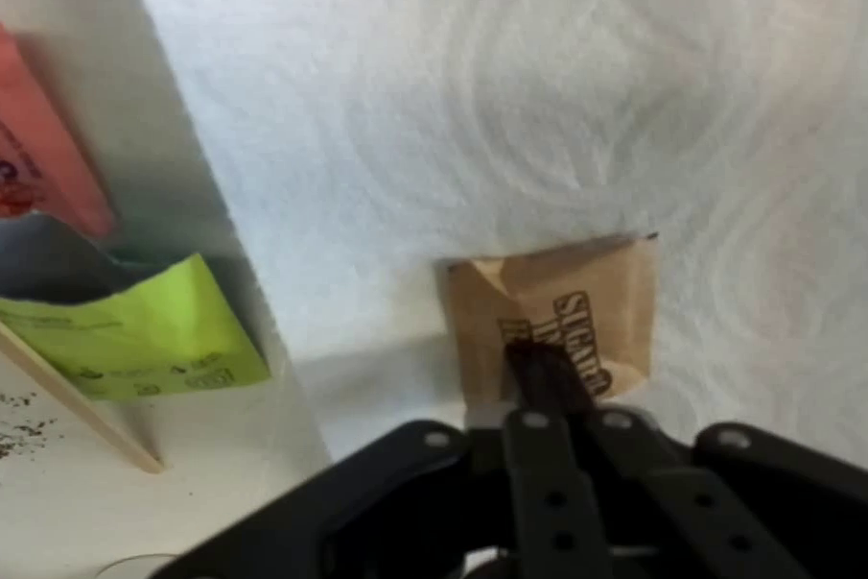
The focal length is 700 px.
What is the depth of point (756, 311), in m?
0.170
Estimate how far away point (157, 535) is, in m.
0.240
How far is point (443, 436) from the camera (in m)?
0.121
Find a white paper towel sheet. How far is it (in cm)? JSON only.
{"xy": [763, 117], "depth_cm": 14.1}
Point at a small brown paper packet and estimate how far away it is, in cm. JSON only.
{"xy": [567, 297], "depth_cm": 15.7}
